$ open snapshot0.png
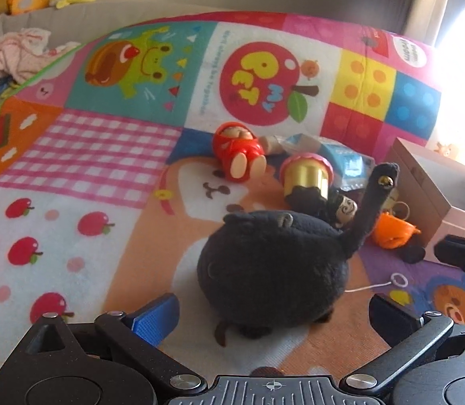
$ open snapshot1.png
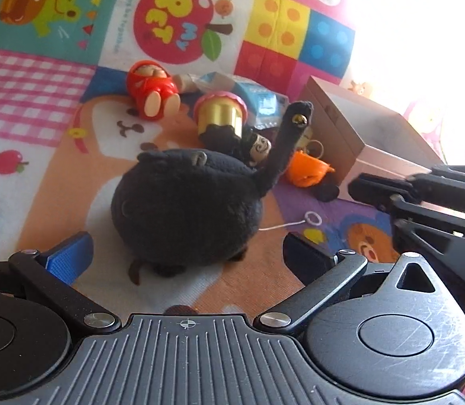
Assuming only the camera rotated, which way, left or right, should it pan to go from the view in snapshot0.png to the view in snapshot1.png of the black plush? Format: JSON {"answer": "right"}
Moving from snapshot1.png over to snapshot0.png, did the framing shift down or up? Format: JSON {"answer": "up"}
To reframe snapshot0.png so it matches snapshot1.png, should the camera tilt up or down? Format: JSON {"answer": "down"}
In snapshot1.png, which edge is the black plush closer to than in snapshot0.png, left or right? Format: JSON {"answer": "left"}
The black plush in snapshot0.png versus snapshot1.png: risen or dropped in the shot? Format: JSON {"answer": "dropped"}
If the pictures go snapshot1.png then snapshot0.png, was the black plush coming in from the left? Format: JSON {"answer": "yes"}
